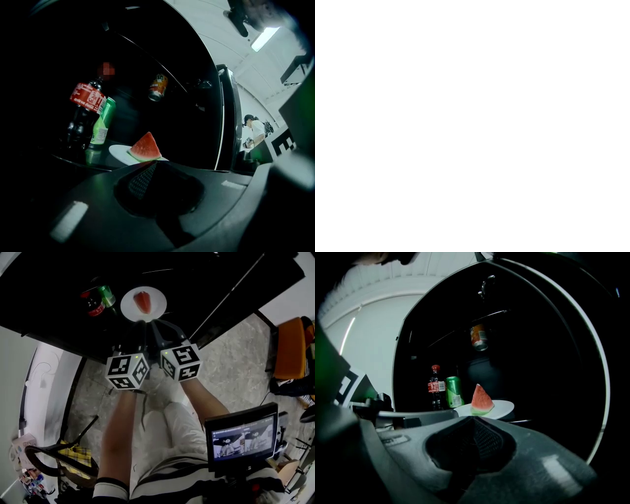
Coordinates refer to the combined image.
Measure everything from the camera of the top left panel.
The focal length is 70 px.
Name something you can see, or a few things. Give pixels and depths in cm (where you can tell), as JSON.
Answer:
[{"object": "glossy black shelf", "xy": [74, 157]}, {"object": "orange can", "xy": [159, 87], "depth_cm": 24.3}, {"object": "bottle", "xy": [84, 113]}, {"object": "triangular watermelon", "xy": [145, 148], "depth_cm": 15.5}, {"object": "smooth green can", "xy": [102, 123], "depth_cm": 14.1}]

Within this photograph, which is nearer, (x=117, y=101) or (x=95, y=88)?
(x=95, y=88)

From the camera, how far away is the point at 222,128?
0.522ft

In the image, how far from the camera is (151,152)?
15.4 cm

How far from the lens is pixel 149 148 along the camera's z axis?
0.508 ft

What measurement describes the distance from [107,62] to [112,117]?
0.397ft

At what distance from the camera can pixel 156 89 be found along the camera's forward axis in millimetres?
240

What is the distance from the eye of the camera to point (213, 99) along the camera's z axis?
0.194m

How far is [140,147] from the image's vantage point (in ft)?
0.509

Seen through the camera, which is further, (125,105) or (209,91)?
(125,105)

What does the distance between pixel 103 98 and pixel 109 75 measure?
0.055 metres

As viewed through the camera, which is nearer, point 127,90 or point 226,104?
point 226,104

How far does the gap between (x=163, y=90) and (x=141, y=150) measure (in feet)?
0.697

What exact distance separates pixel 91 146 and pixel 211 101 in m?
0.338

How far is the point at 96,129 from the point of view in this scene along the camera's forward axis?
12.9 cm

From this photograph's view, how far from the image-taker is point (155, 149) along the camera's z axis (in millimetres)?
156

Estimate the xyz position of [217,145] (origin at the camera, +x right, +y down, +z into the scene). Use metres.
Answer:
(0.150, 0.053, 0.155)

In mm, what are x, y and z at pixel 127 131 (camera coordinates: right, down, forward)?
(-140, 30, 322)
